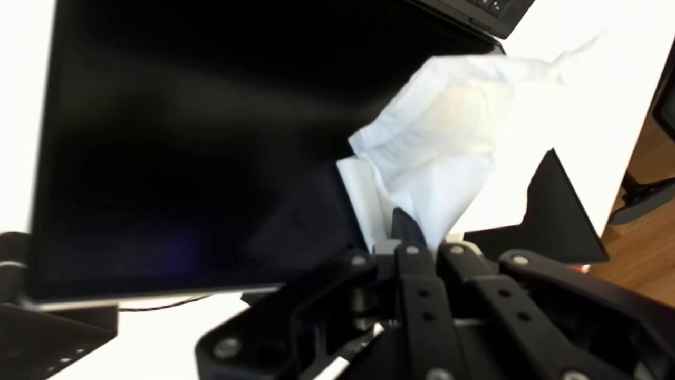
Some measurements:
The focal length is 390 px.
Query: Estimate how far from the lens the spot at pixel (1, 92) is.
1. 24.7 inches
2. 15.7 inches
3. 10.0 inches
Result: 3
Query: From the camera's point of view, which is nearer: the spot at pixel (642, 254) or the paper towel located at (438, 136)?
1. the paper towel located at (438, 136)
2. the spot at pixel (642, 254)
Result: 1
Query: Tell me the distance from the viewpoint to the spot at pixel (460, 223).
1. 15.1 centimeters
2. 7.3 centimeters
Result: 1
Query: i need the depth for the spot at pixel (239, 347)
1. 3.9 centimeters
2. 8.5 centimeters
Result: 2
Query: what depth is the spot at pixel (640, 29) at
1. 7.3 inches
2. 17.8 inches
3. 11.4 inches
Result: 2
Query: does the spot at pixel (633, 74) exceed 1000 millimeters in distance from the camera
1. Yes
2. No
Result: 2
